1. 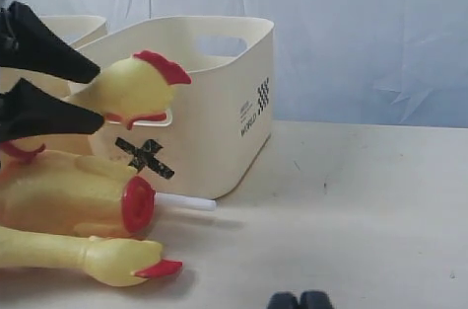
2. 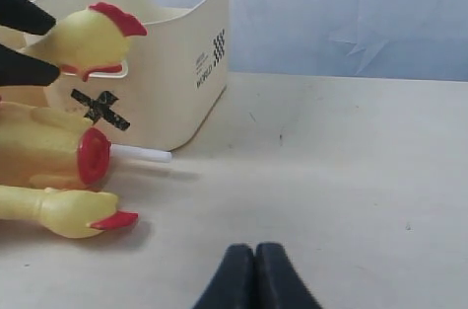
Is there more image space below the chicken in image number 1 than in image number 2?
no
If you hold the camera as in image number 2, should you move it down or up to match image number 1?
up
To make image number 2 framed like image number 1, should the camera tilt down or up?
up
